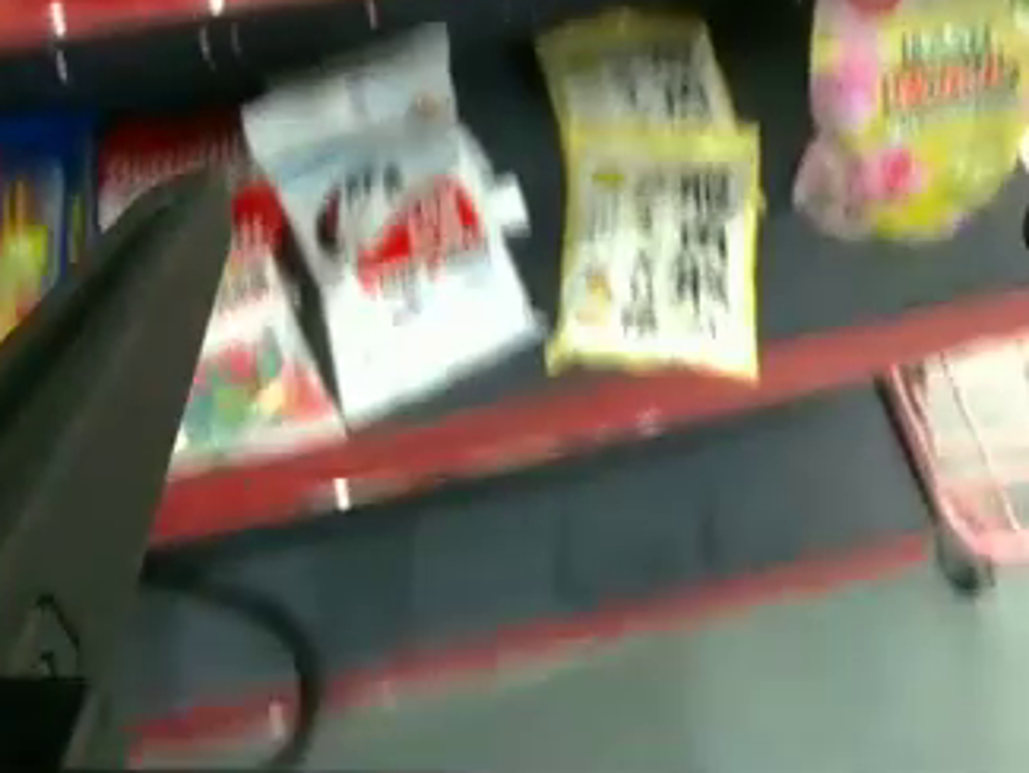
Question: Looking through the camera, which side of the yellow packet @ (641, 188) does the green pouch sit on, left or right?
Options: left | right
Answer: right

Question: Quick one: tapping the yellow packet @ (641, 188) to move it nearer the green pouch. right or left side, as seen in the image?
Options: left | right
Answer: left

